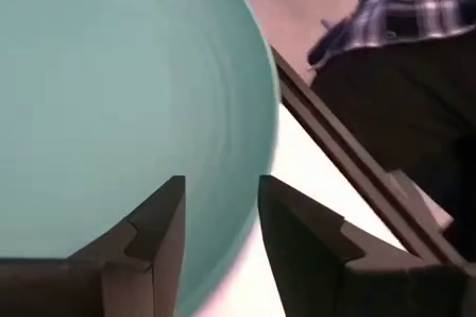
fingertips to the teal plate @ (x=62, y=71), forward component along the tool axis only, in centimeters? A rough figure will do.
10 centimeters
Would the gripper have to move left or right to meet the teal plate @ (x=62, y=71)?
left
